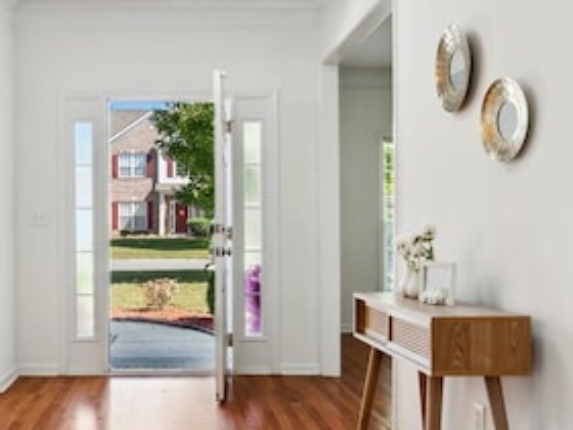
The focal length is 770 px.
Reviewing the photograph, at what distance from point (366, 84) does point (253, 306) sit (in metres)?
3.30

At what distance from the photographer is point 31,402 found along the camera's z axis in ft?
15.6

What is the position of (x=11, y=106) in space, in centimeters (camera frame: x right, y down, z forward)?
(-203, -80, 545)

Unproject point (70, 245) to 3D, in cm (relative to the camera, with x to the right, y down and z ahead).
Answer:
(-164, 23, 564)

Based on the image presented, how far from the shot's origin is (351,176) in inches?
327

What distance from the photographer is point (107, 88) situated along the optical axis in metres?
5.73

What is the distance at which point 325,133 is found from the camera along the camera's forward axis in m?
5.88

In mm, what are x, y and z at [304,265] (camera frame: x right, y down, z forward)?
(124, 392, 5924)

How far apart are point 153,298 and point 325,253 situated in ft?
16.8

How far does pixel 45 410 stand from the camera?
4560 mm

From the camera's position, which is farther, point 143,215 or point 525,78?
point 143,215

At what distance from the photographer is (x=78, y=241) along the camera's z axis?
18.6 feet

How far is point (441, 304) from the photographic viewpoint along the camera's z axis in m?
2.89

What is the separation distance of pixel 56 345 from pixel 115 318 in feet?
14.8

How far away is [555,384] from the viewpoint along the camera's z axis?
2480 mm

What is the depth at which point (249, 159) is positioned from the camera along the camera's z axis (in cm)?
591

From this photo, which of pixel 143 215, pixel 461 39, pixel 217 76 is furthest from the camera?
pixel 143 215

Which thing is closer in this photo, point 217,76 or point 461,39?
point 461,39

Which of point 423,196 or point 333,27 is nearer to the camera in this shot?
point 423,196

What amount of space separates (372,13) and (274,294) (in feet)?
7.55

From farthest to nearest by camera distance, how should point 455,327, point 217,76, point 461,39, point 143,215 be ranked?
point 143,215 → point 217,76 → point 461,39 → point 455,327

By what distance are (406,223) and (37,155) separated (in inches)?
121

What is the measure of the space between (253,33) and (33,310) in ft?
8.85
